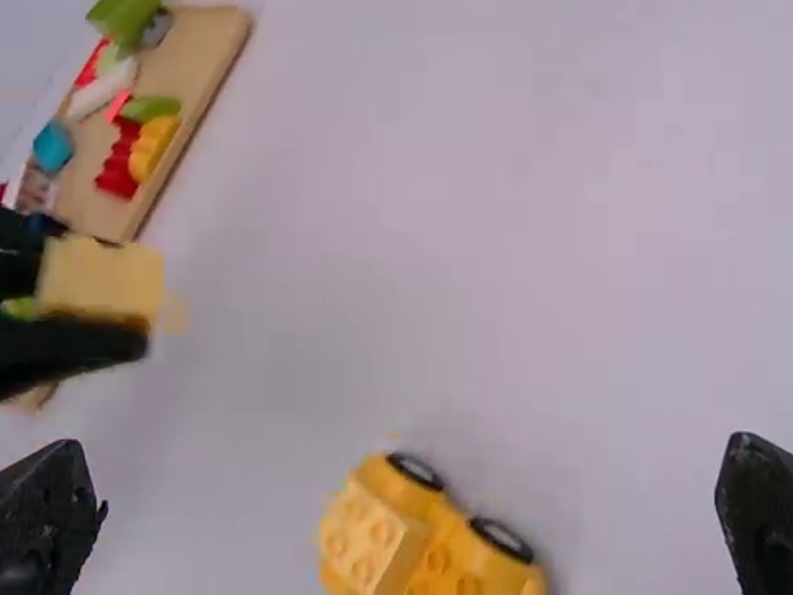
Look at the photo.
you're the gripper. is the paler studded block located at column 371, row 546 less than 30 centimeters from your fingertips?
Options: Yes | No
Yes
